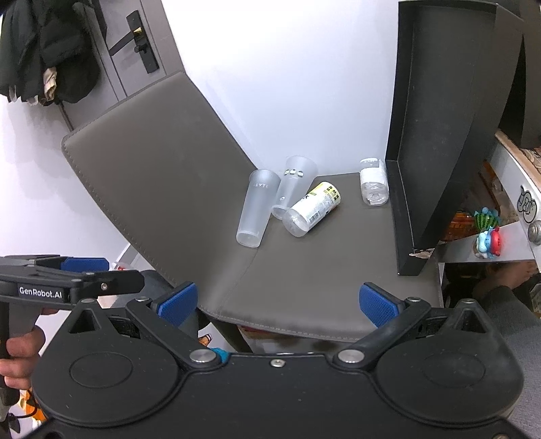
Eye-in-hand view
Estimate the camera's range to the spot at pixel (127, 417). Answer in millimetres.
33 millimetres.
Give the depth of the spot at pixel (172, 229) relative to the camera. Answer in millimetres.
The camera is 428 millimetres from the spot at pixel (172, 229).
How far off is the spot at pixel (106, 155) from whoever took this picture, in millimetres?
It's about 326 millimetres away.
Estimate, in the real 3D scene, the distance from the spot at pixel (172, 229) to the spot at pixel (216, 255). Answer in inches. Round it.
The distance is about 4 inches.
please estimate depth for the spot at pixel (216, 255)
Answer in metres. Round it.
That's 0.50 metres.
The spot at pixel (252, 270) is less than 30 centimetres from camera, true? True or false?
False
